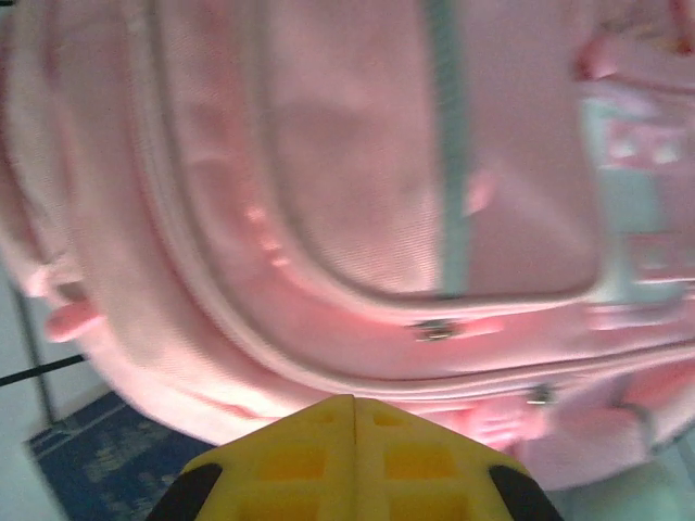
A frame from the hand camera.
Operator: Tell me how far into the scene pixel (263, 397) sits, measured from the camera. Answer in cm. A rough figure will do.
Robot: Close to 14 centimetres.
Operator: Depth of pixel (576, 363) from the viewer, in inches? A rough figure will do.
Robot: I'd say 8 inches.
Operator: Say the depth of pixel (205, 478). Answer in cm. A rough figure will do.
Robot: Roughly 6 centimetres.
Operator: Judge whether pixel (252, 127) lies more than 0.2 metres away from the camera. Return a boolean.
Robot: false
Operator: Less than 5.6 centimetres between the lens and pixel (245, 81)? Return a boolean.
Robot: false
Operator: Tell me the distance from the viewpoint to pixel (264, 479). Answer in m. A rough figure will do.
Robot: That's 0.06 metres.
